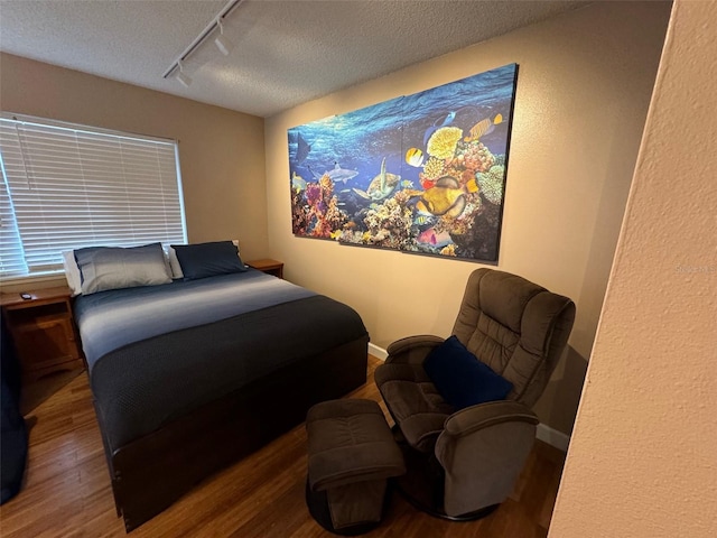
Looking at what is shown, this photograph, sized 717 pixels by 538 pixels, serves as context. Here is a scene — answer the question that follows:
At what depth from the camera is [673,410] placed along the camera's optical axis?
1.28ft

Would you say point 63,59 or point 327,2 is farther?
point 63,59

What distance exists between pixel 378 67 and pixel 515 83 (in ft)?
3.34

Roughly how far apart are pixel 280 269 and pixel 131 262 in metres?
1.49

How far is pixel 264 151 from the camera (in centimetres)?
365

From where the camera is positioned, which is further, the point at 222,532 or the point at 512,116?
the point at 512,116

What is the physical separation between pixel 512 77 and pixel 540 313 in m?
1.36

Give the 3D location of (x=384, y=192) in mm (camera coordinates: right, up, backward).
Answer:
(218, 635, -2445)

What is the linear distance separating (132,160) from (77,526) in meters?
2.81

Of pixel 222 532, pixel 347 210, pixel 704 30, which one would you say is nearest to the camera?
pixel 704 30

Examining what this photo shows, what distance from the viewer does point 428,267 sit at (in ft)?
7.57

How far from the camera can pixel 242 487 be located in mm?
1530

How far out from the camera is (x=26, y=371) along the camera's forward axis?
225 centimetres

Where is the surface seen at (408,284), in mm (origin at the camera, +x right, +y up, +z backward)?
(416, -126, -2469)

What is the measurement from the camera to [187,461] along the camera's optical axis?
4.74 ft

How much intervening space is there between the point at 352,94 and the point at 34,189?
272 centimetres

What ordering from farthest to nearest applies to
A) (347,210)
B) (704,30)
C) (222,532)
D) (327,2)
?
(347,210) > (327,2) > (222,532) > (704,30)

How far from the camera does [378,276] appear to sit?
2678 mm

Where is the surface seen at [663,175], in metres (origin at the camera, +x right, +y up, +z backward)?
(0.37, 0.11, -0.36)

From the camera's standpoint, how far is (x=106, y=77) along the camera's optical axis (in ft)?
8.33

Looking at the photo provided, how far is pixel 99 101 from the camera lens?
8.38 ft

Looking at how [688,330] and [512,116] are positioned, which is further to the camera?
[512,116]

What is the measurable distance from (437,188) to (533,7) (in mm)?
1036
